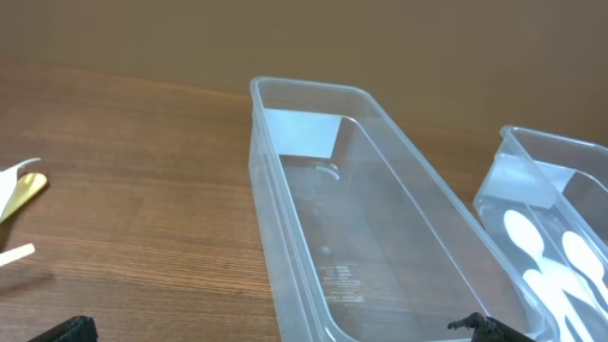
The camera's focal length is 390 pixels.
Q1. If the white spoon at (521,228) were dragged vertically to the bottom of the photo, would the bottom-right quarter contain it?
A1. Yes

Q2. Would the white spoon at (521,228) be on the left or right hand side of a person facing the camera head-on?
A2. Left

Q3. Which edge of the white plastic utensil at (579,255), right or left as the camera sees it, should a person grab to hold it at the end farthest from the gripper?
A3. Right

